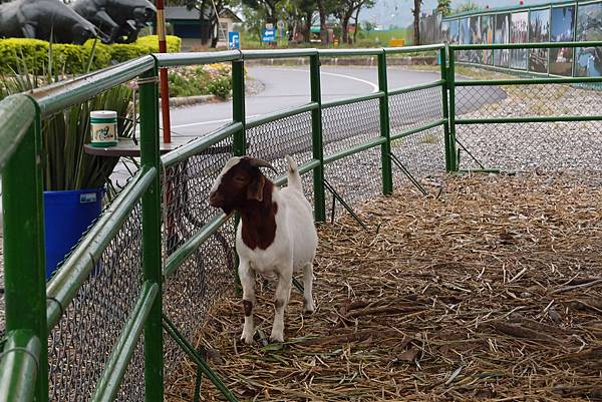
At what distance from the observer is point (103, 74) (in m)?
2.71

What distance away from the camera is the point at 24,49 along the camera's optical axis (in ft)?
70.4

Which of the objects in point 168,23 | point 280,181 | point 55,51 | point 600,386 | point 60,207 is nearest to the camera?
point 600,386

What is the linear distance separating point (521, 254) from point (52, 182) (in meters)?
3.18

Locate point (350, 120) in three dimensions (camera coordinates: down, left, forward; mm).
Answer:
(-686, -424, 8602)

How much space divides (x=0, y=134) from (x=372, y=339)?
3851 millimetres

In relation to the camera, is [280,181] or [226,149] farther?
[280,181]

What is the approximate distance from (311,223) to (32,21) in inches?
837

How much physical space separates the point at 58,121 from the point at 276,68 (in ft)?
123

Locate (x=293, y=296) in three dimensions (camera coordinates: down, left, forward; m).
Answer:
(0.56, 0.04, 5.93)

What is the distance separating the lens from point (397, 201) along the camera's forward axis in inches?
362

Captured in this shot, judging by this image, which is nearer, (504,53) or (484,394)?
(484,394)

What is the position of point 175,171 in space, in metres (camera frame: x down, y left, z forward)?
(-0.13, 0.56, 4.48)

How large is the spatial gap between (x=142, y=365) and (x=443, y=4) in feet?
217

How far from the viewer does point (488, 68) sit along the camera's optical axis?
3038 centimetres

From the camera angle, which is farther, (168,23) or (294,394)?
(168,23)

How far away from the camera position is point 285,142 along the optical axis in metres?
6.79

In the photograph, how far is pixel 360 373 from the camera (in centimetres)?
458

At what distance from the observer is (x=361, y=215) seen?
8445 mm

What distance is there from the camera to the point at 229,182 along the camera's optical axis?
14.9 feet

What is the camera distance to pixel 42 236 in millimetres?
1617

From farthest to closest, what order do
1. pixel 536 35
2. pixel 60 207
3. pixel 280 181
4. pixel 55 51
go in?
pixel 536 35
pixel 55 51
pixel 280 181
pixel 60 207

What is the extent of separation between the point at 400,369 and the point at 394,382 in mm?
198
